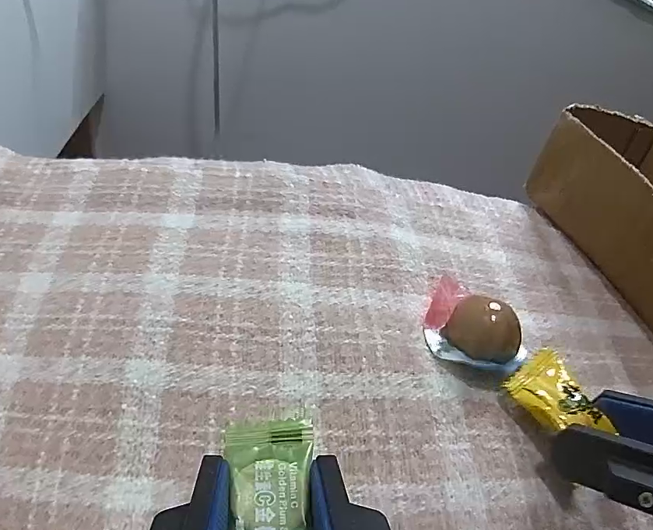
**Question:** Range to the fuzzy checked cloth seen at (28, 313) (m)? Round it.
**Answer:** 0.14 m.

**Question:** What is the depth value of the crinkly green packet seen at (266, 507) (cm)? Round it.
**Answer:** 10 cm.

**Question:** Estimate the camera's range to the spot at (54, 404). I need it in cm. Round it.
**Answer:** 12 cm.

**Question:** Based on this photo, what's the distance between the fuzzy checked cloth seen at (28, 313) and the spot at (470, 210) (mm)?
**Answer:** 207 mm.

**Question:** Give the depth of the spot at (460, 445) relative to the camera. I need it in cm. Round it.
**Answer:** 14 cm.

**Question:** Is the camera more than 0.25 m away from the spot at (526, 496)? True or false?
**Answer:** False.

